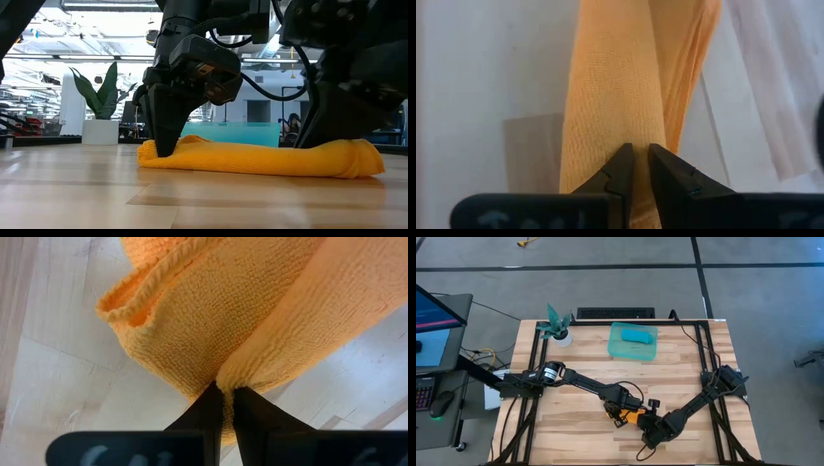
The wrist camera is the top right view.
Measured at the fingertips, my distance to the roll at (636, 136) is 0.4 in.
